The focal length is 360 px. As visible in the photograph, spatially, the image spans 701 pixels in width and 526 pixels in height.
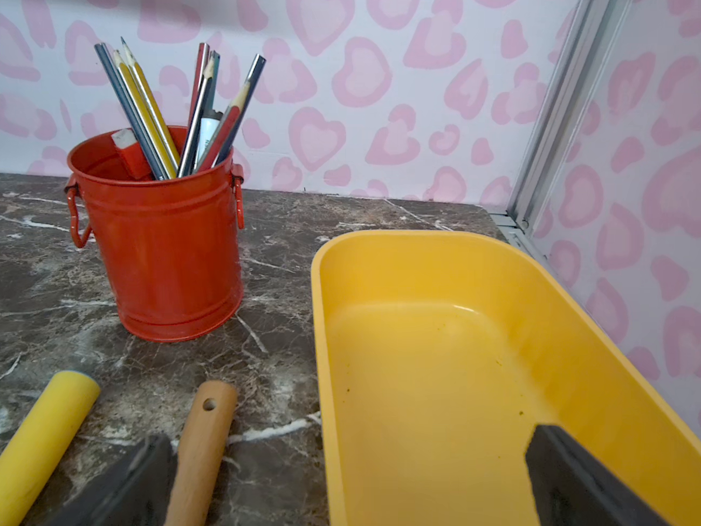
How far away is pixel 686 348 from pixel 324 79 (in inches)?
16.96

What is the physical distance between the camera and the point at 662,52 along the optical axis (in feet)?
1.119

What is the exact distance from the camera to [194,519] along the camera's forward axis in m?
0.162

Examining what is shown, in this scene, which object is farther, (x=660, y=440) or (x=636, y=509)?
(x=660, y=440)

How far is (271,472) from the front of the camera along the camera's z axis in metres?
0.199

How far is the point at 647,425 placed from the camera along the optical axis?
7.16 inches

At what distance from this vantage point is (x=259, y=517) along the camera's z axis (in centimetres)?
18.3

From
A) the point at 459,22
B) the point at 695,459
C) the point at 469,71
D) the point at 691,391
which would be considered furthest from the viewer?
the point at 469,71

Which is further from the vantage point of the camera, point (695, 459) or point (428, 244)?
point (428, 244)

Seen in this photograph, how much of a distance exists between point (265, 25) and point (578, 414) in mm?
437

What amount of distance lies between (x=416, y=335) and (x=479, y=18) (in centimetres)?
34.4

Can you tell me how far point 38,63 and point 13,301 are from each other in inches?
11.29

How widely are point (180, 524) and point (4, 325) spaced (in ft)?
0.680

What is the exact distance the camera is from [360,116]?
0.449 metres

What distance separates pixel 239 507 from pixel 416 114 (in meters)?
0.418

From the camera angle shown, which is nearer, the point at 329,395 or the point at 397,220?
the point at 329,395

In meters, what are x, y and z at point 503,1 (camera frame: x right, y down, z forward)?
(0.169, -0.270, 0.395)

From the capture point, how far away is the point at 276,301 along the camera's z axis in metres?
0.301

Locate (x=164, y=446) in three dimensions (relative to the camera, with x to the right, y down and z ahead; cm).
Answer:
(-4.7, 4.4, 9.3)

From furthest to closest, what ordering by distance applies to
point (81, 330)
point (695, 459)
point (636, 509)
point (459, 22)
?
point (459, 22), point (81, 330), point (695, 459), point (636, 509)

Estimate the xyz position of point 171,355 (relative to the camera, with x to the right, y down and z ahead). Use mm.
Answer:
(-123, 59, 248)

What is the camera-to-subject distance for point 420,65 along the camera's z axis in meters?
0.423

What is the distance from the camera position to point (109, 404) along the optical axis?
21.6 centimetres
